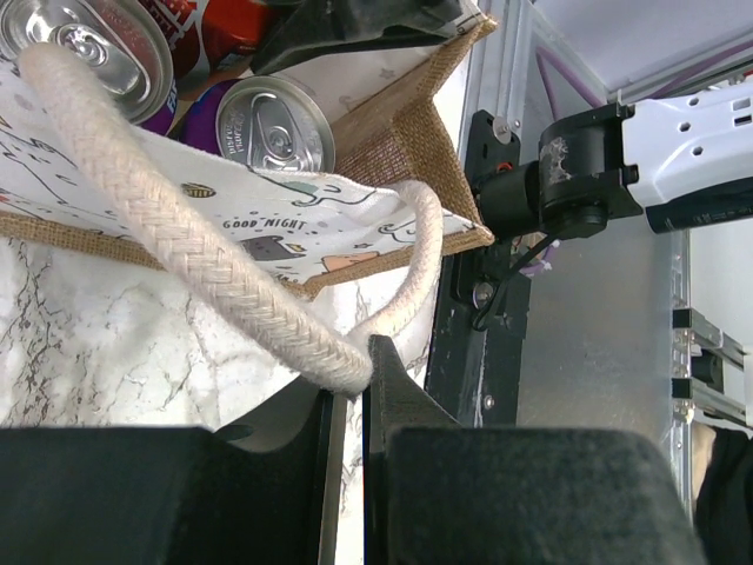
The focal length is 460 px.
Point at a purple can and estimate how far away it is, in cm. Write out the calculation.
Location: (260, 123)
Edges: (188, 115), (329, 128)
Apparent span = sqrt((329 - 188)**2 + (128 - 115)**2) = 142 px
Real span ~ 5.9 cm
Distance = focal length * real span / apparent span = 460 * 5.9 / 142 = 19.1 cm
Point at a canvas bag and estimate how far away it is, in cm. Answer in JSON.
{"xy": [393, 140], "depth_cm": 22.0}
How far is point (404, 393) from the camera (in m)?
0.094
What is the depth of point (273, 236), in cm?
19.8
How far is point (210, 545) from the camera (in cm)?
3.3
